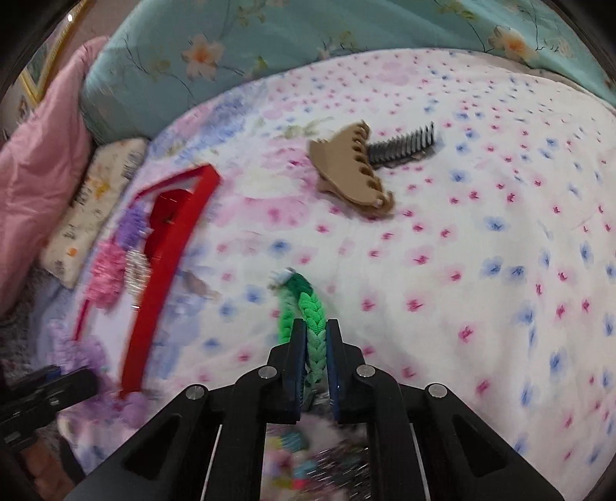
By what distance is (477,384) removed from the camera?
3.12 inches

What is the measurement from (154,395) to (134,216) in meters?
0.25

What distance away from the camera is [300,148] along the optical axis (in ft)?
0.82

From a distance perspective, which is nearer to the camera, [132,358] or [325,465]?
[325,465]

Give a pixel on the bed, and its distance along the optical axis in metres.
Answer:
(481,239), 0.118 metres

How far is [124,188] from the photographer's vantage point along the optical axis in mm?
453

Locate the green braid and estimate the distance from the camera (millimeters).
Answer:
(304,305), 135 millimeters

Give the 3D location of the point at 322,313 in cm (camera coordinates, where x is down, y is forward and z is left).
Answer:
(2.7, 13.0, -0.5)

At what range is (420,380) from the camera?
9.9cm

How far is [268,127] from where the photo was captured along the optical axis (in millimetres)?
291

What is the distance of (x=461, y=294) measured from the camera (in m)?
0.11

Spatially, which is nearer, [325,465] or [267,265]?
[325,465]

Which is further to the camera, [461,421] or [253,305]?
[253,305]

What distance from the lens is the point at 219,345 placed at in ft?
0.52

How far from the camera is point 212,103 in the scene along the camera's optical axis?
34.9 centimetres

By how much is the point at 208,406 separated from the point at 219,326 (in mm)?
112

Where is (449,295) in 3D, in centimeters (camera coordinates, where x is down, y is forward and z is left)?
(1.7, 11.2, -7.3)

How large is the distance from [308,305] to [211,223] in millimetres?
150

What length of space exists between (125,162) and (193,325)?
574 mm
